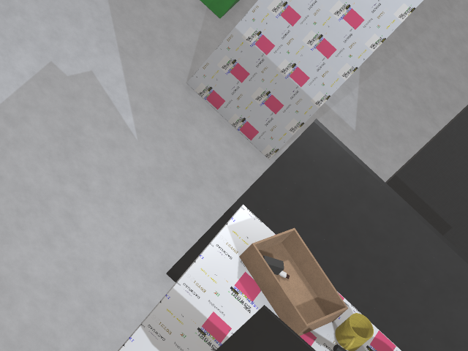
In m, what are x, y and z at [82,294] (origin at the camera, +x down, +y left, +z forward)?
(0.400, 0.508, 5.640)

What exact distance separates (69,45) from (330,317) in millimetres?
1810

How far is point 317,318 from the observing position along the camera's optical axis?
5.092 metres

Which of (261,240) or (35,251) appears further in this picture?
(35,251)

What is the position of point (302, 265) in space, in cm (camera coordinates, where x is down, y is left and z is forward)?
(27.8, -21.1, 516.3)

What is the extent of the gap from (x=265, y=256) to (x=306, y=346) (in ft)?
2.421

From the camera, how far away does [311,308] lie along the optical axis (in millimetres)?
5104

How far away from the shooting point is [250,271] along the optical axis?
16.553 ft

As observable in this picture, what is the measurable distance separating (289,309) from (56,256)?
3.434 feet

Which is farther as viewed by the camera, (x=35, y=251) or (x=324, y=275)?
(x=35, y=251)

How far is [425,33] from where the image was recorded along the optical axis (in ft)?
25.211

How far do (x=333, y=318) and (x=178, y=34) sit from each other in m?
1.972

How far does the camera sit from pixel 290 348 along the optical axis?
4393 mm

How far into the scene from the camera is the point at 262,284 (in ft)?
16.482

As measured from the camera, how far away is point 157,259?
19.432ft

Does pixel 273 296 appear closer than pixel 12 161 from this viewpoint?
Yes

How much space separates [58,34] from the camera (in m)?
6.315
